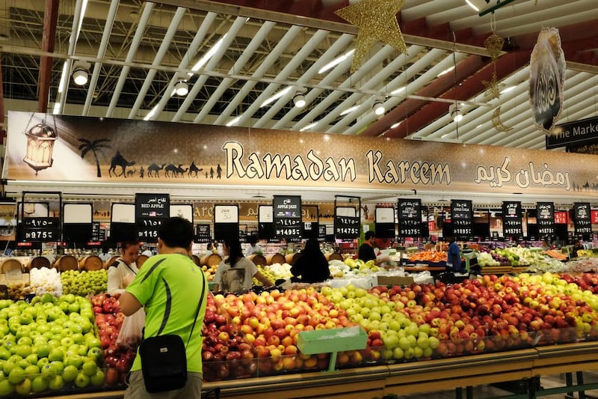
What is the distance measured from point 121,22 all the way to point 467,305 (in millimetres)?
10408

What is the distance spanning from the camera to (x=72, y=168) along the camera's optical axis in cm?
536

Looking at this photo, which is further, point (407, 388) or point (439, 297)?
point (439, 297)

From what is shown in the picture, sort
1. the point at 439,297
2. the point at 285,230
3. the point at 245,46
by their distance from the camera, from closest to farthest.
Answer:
the point at 439,297, the point at 285,230, the point at 245,46

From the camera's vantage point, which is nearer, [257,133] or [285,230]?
[257,133]

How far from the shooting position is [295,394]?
3529mm

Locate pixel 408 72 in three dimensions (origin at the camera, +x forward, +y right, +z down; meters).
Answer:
(10.34, 2.25, -2.59)

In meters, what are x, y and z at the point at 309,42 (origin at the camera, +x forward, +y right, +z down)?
(9.28, 0.19, -2.89)

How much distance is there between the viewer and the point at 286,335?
383 centimetres

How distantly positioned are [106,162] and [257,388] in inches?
128

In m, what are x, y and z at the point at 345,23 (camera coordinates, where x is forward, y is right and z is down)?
(6.98, 0.65, -2.44)

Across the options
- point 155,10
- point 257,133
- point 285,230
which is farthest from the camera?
point 155,10

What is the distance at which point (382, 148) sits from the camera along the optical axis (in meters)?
6.90

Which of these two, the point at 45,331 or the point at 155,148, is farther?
the point at 155,148

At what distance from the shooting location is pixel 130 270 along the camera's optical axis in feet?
17.2

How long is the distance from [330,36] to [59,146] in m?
8.12

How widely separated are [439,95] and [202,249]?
7.96 meters

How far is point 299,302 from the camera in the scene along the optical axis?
451 centimetres

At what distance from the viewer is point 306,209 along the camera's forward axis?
11945 mm

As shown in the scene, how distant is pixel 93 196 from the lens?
734cm

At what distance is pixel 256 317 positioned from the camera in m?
4.12

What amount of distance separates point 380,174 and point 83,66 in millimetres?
5136

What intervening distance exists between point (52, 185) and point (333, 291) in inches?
123
